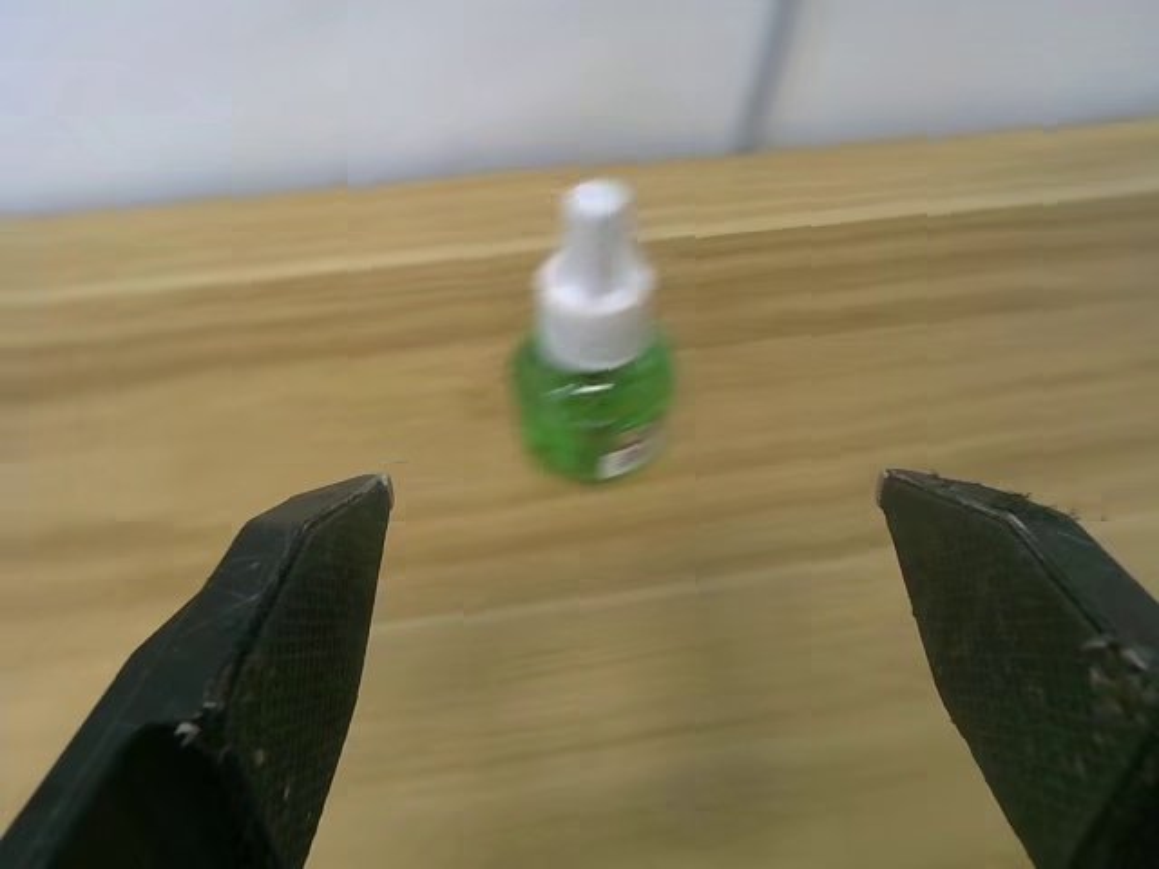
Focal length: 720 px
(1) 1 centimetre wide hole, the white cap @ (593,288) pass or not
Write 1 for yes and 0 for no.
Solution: 0
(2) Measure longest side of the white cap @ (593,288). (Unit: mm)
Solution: 41 millimetres
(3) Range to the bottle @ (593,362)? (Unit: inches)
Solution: 6.5 inches
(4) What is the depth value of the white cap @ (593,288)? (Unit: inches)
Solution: 6.2 inches
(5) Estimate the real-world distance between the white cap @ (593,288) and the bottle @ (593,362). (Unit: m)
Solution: 0.017 metres
